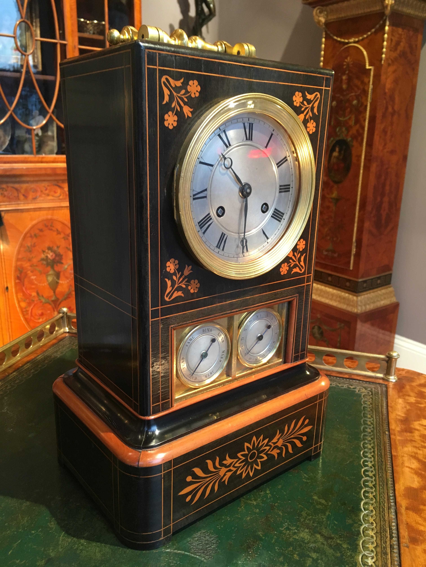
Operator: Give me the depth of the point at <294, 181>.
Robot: Roughly 48.5 cm.
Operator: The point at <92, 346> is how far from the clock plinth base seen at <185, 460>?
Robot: Roughly 11.0 cm.
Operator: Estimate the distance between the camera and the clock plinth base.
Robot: Roughly 46.0 cm.
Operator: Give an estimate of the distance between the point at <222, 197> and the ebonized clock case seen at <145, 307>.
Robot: Roughly 8.6 cm.
